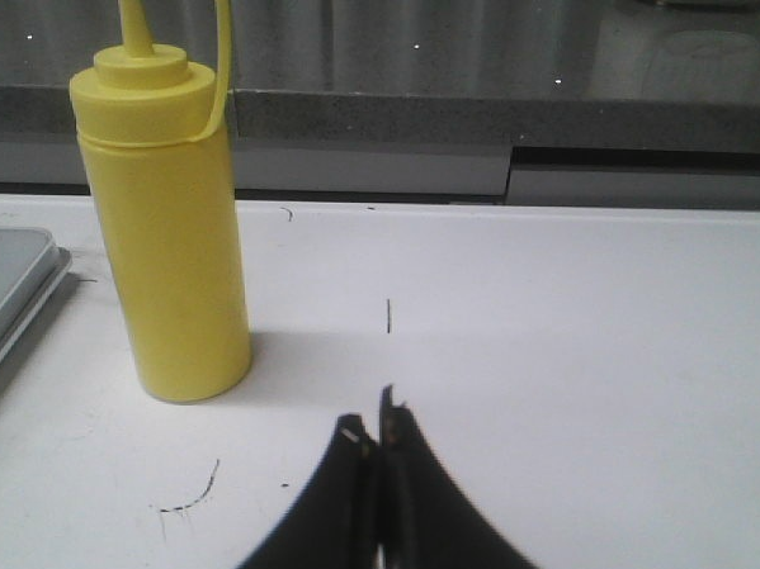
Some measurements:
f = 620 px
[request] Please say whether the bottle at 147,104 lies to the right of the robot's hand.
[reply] no
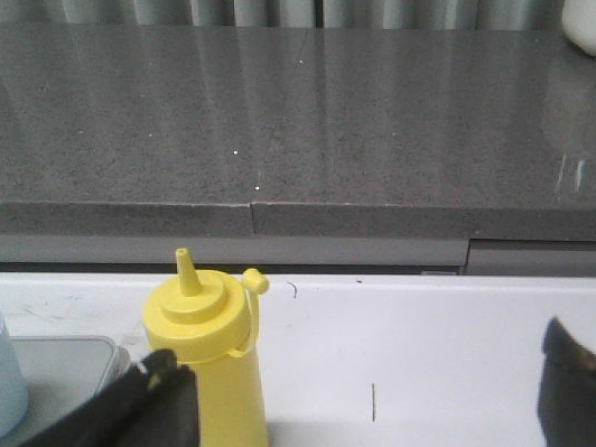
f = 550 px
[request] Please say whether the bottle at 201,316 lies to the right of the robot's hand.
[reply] no
